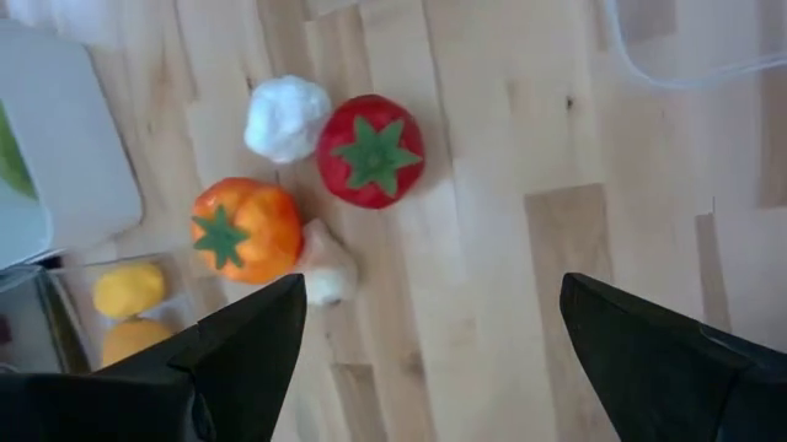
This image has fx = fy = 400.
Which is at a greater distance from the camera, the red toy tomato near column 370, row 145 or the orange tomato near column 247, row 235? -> the orange tomato
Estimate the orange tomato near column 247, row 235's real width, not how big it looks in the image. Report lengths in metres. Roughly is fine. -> 0.07m
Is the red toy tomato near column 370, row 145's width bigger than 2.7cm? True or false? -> true
